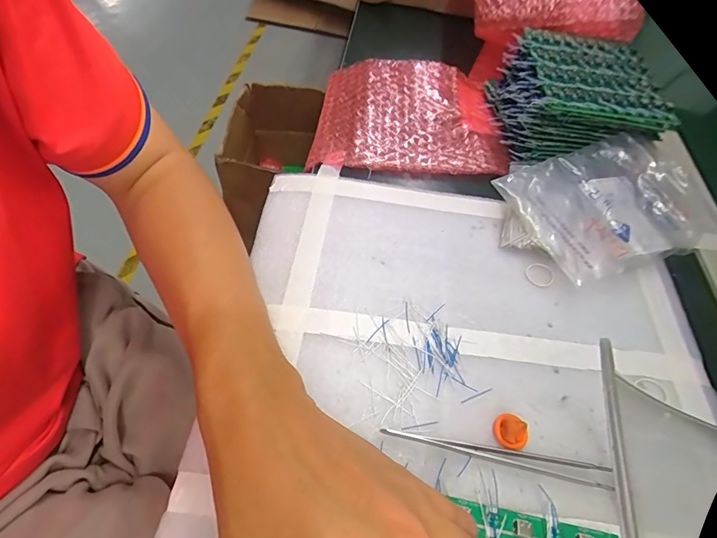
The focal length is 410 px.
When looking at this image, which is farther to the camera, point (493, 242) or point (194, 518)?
point (493, 242)

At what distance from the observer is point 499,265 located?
0.333 metres

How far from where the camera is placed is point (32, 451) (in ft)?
1.027

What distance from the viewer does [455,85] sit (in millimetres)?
471

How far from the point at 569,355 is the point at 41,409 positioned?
0.378 meters

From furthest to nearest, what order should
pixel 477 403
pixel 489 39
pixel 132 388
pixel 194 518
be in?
1. pixel 489 39
2. pixel 132 388
3. pixel 477 403
4. pixel 194 518

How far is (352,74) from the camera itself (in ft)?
1.536

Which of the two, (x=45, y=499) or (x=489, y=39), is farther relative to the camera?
(x=489, y=39)

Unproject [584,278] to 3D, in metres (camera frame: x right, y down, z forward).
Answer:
(0.172, 0.007, 0.315)

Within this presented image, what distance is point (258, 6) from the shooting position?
2406 millimetres

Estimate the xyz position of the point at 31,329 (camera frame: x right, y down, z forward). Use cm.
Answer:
(-20.8, 3.9, 26.4)

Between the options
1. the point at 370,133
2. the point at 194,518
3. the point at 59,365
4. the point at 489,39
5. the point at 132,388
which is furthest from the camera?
the point at 489,39

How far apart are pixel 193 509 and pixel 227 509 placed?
2.95 inches

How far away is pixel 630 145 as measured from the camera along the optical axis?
1.239ft

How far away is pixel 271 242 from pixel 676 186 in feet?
1.136

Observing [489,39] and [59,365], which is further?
[489,39]

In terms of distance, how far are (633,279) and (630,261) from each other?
0.049ft

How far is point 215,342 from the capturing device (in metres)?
0.209

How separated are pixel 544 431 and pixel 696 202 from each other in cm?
24.1

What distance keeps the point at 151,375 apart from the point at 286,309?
151 millimetres

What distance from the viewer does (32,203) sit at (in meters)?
0.259

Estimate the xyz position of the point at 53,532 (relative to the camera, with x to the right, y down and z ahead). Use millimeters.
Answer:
(-215, 186, 293)

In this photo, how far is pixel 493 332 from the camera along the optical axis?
0.973ft
